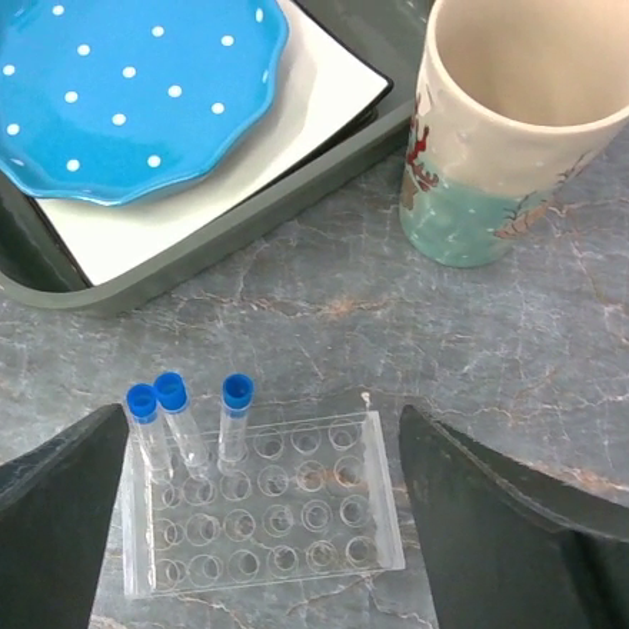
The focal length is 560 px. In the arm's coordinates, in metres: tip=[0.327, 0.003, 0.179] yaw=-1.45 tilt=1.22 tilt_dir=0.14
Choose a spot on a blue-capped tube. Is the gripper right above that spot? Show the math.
Blue-capped tube: at (139, 399)
Where the gripper would land: (282, 486)
Offset right in the image: about -0.059 m
Offset up in the image: about 0.028 m
Image right, in the arm's axes = (cos(yaw), sin(yaw)) = (cos(-1.45), sin(-1.45)) = (0.121, -0.993)
Image up, in the arm's axes = (-sin(yaw), cos(yaw)) = (0.993, 0.121)
Move = offset right * image right + offset up * image up = -0.059 * (0.121, -0.993) + 0.028 * (0.993, 0.121) = (0.021, 0.062) m
Target = tip + move = (0.327, 0.003) + (0.021, 0.062) = (0.348, 0.065) m
Length of the move = sqrt(0.021^2 + 0.062^2) = 0.065 m
Lined up (within 0.02 m)? 0.065 >= 0.02, so no
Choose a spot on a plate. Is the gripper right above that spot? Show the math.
Plate: at (97, 100)
Where the gripper would land: (282, 486)
Offset right in the image: about -0.106 m
Offset up in the image: about 0.220 m
Image right, in the arm's axes = (cos(yaw), sin(yaw)) = (cos(-1.45), sin(-1.45)) = (0.121, -0.993)
Image up, in the arm's axes = (-sin(yaw), cos(yaw)) = (0.993, 0.121)
Move = offset right * image right + offset up * image up = -0.106 * (0.121, -0.993) + 0.220 * (0.993, 0.121) = (0.206, 0.132) m
Target = tip + move = (0.327, 0.003) + (0.206, 0.132) = (0.533, 0.135) m
Length of the move = sqrt(0.206^2 + 0.132^2) = 0.245 m
Lined up (within 0.02 m)? 0.245 >= 0.02, so no
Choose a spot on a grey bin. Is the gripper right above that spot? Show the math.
Grey bin: at (0, 228)
Where the gripper would land: (282, 486)
Offset right in the image: about -0.173 m
Offset up in the image: about 0.156 m
Image right, in the arm's axes = (cos(yaw), sin(yaw)) = (cos(-1.45), sin(-1.45)) = (0.121, -0.993)
Image up, in the arm's axes = (-sin(yaw), cos(yaw)) = (0.993, 0.121)
Move = offset right * image right + offset up * image up = -0.173 * (0.121, -0.993) + 0.156 * (0.993, 0.121) = (0.134, 0.191) m
Target = tip + move = (0.327, 0.003) + (0.134, 0.191) = (0.461, 0.194) m
Length of the move = sqrt(0.134^2 + 0.191^2) = 0.233 m
Lined up (within 0.02 m)? 0.233 >= 0.02, so no
